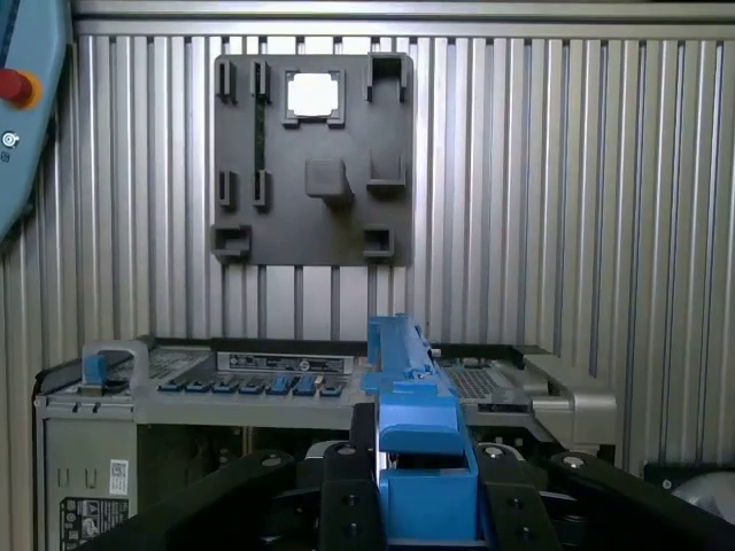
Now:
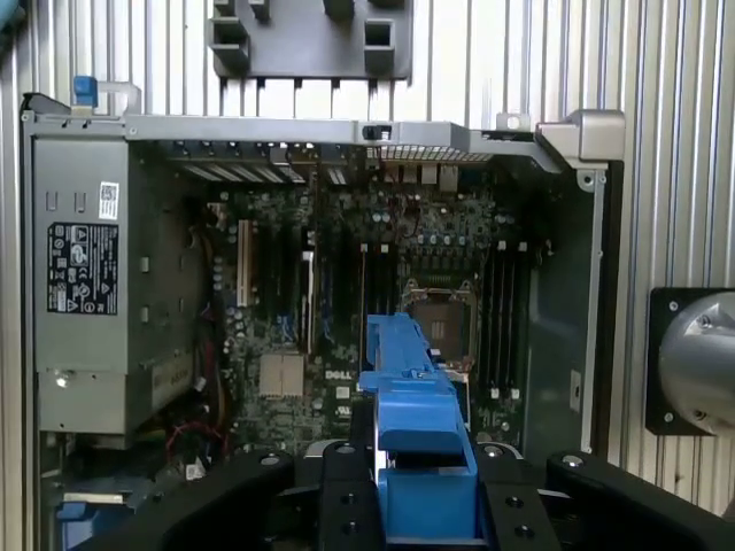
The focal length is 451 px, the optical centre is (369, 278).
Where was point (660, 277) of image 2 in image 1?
[654, 454]
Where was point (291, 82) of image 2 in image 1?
[291, 267]
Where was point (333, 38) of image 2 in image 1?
[333, 227]
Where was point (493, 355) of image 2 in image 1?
hidden
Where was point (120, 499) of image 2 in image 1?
out of view
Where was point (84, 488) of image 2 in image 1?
out of view
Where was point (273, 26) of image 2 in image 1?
[274, 214]
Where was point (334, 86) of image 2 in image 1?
[334, 270]
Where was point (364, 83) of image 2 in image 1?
[364, 268]
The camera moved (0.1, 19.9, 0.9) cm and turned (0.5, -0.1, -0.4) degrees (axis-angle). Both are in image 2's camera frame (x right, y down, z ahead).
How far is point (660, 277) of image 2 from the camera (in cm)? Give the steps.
Match in image 1: (654, 454)
Lens distortion: small
Corrected for the turn = (654, 454) rotated by (-0.5, 0.1, 0.4) degrees = (655, 461)
Shift in y = 461 - 277 = 184 px
Pixels from centre = 461 - 278 = 183 px
Depth = (focal length × move down - pixels from centre × move ahead) / shift = (451 × 19.9 - 183 × 0.9) / 184 = (8974.9 - 164.7) / 184 = 8810.2 / 184 = 47.9 cm
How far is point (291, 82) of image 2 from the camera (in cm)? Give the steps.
Match in image 1: (291, 267)
Lens distortion: small
Corrected for the turn = (291, 267) rotated by (-0.5, 0.1, 0.4) degrees = (292, 270)
Shift in y = 270 - 82 = 188 px
Pixels from centre = 270 - 278 = -8 px
Depth = (focal length × move down - pixels from centre × move ahead) / shift = (451 × 19.9 - (-8) × 0.9) / 188 = (8974.9 - (-7.2)) / 188 = 8982.1 / 188 = 47.8 cm
